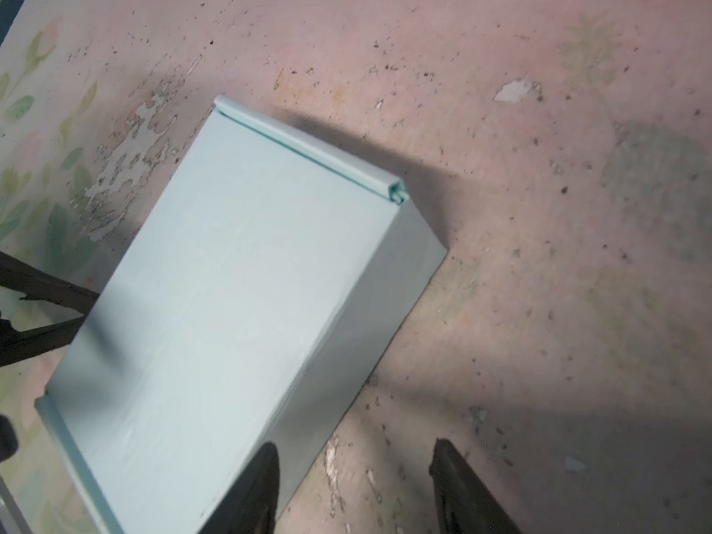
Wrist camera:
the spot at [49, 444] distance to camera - 19 cm
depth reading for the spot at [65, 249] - 23 cm
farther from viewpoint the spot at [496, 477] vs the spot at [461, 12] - the spot at [461, 12]
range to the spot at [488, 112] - 14 cm
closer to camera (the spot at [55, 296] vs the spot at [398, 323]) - the spot at [398, 323]
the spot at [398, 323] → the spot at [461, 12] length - 15 cm
